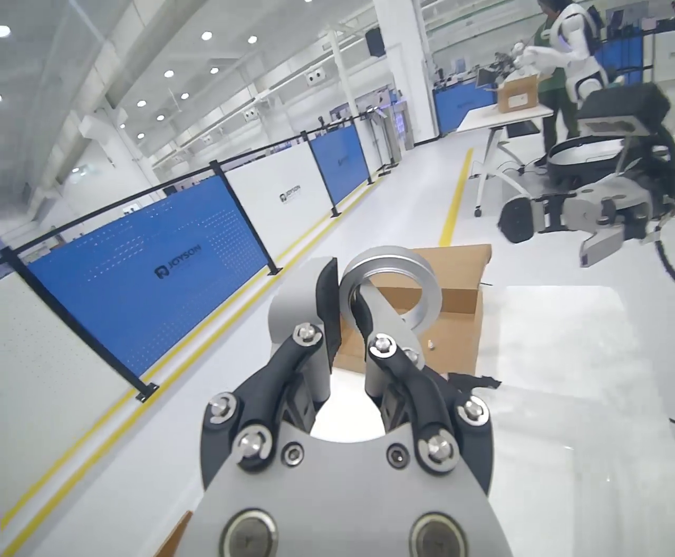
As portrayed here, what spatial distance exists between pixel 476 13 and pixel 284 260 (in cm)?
500.6

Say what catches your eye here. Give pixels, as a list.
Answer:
- ring (427, 296)

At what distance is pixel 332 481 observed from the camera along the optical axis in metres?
0.056

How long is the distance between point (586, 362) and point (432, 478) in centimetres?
50.2

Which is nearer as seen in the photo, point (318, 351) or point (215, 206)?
point (318, 351)

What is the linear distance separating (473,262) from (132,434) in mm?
1930

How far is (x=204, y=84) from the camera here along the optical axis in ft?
14.747

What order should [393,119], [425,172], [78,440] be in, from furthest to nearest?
1. [393,119]
2. [425,172]
3. [78,440]

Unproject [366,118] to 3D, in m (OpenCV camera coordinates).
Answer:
(0.523, -2.609, 4.021)

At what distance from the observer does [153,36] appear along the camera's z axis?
2.940 m

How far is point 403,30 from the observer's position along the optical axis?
330.4 cm

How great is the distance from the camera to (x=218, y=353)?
1.725 meters

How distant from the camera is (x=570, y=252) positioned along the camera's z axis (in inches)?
51.62

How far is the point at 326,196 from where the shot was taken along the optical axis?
330.5 centimetres

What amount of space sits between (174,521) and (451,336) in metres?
1.260

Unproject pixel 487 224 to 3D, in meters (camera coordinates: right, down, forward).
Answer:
(1.141, -0.407, 1.855)

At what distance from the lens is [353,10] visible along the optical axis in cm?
375.7

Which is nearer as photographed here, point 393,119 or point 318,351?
point 318,351
